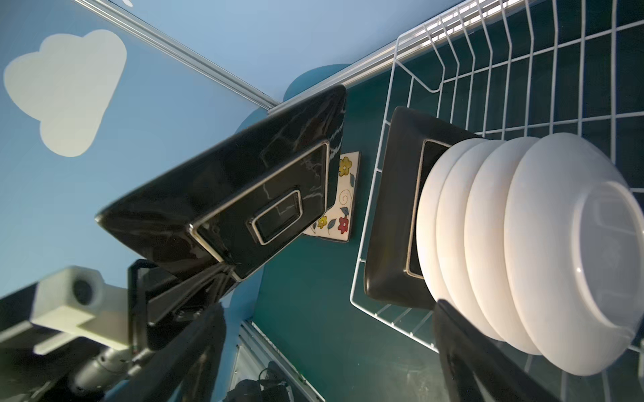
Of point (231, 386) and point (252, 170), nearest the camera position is point (252, 170).
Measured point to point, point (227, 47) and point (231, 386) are 100 cm apart.
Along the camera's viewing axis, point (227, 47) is 64 cm out.
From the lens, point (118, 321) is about 19 cm away.
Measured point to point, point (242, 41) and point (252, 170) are 56 cm apart.
